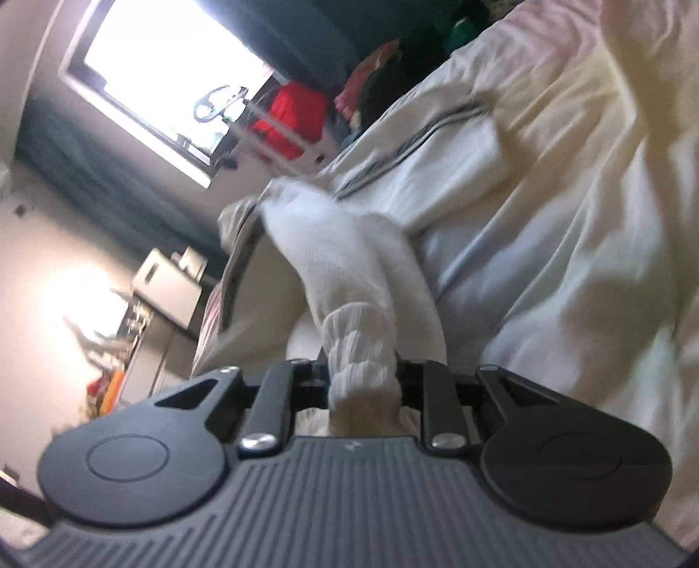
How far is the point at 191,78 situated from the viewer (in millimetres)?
1550

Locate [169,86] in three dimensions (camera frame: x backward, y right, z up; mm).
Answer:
(-1572, -1209, 1248)

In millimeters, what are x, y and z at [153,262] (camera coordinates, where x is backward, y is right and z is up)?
(-1543, -1117, 91)

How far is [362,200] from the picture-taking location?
1.563ft

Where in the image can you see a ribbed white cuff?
(358, 345)

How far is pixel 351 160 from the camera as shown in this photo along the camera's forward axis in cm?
55.7

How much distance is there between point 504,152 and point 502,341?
19.3 centimetres

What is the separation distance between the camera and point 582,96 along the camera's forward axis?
22.6 centimetres

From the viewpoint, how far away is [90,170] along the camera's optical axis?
1.850 meters

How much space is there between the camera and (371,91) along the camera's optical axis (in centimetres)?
103.9

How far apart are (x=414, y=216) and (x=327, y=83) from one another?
147.6cm

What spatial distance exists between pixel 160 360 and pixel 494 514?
1715mm

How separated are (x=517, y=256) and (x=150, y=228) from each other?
2698 mm

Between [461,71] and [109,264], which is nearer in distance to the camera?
[461,71]

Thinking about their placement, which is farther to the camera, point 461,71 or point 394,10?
point 394,10

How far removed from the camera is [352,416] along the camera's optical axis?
0.288 feet

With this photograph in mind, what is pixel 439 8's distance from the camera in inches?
45.17

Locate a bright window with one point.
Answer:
(175, 74)

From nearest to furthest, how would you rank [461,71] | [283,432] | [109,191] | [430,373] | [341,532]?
[341,532] < [283,432] < [430,373] < [461,71] < [109,191]

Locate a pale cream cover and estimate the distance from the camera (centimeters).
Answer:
[568,219], 19.1 centimeters
